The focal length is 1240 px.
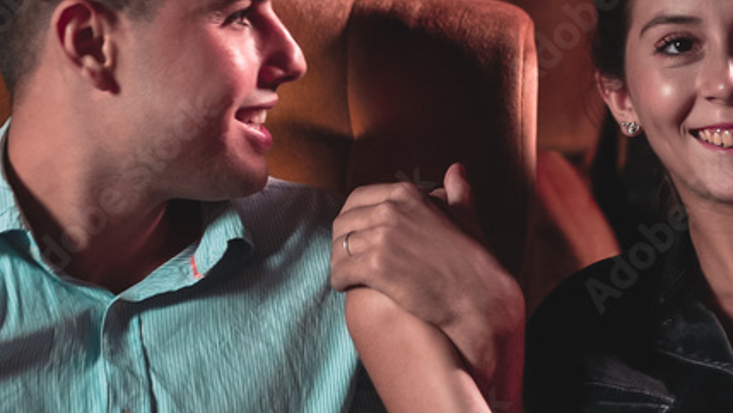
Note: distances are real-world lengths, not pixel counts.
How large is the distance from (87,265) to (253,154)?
0.18 m

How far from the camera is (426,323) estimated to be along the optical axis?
3.32ft

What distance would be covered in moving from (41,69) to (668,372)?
2.12ft

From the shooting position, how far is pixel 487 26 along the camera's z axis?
1335mm

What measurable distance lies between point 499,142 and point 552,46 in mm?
872

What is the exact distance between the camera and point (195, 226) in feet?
3.98

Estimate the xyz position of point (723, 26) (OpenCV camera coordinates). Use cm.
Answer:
(34, -17, 115)

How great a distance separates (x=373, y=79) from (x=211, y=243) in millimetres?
307

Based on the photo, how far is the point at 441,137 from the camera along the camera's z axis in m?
1.30

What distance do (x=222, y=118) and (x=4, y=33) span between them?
0.25 metres

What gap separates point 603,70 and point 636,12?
0.11 metres

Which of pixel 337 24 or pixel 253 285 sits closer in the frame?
pixel 253 285

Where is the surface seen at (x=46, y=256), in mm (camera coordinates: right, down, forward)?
(-278, 44, 1125)

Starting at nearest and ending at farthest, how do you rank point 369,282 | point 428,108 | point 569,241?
point 369,282 < point 428,108 < point 569,241

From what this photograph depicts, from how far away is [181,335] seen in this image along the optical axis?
1103mm

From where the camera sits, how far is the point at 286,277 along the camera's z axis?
1.16 metres

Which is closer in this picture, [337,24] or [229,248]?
[229,248]

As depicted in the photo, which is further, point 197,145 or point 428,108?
point 428,108

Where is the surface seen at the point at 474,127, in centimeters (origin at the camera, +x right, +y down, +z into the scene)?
(11, -8, 130)

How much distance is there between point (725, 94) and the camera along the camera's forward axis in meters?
1.12

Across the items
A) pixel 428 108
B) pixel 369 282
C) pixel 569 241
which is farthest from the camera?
pixel 569 241

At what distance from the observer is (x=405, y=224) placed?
1023 mm

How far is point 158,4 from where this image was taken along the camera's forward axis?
1.12 metres
